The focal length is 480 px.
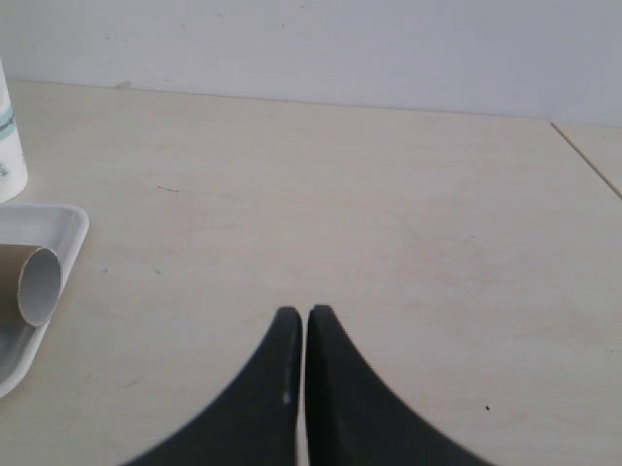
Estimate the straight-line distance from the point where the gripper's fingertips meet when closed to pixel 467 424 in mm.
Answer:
213

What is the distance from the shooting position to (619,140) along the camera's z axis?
2.150ft

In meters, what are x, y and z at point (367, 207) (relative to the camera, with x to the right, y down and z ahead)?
(0.058, -0.007, 0.473)

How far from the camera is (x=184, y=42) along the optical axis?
63.2 centimetres

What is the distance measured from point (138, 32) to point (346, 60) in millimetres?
273

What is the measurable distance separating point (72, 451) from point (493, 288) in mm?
311

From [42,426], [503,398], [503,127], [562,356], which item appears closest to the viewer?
[42,426]

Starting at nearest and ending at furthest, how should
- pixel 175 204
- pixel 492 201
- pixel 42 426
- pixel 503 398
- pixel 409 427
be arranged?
pixel 409 427, pixel 42 426, pixel 503 398, pixel 175 204, pixel 492 201

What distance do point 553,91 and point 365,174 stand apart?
1.075 ft

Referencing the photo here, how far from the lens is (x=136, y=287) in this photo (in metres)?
0.359

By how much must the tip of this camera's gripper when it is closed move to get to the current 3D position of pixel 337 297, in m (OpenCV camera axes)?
(0.022, 0.032, 0.246)

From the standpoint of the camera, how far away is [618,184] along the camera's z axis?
0.550 meters

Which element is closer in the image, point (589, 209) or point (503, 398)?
point (503, 398)

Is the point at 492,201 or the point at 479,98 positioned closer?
the point at 492,201

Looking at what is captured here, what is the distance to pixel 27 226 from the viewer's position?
404 millimetres

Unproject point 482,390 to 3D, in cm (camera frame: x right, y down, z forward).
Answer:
(11.0, 11.3, 30.8)

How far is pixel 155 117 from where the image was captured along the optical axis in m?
0.606

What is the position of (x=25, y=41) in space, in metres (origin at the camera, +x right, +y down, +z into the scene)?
(-0.374, -0.228, 0.637)

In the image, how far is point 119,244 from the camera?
1.305 feet

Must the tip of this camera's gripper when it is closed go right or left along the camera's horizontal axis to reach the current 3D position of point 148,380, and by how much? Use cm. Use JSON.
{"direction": "left", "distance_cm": 9.8}

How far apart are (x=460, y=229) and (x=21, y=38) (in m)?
0.602

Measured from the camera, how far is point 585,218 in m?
0.485

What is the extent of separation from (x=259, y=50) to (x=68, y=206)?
0.331 m

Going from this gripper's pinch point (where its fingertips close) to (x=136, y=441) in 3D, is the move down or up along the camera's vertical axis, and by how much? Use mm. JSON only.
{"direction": "down", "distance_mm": 92}

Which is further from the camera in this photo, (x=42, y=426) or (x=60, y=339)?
(x=60, y=339)

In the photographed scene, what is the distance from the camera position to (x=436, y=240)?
1.432ft

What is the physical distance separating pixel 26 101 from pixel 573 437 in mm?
671
